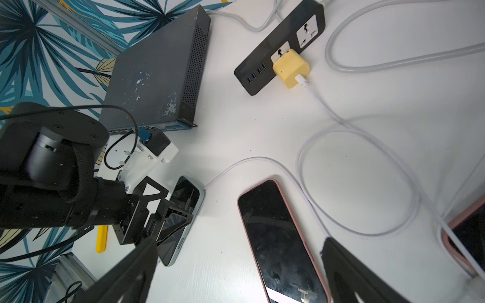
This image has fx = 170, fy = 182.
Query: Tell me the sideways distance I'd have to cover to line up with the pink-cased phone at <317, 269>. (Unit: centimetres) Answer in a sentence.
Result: For the fingers to line up with the pink-cased phone at <317, 269>, the hand should shift 9.0 centimetres right.
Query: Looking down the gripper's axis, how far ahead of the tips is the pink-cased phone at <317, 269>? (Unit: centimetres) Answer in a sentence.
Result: In the pointing direction, the distance still to close between the jaws and the pink-cased phone at <317, 269> is 5.7 centimetres.
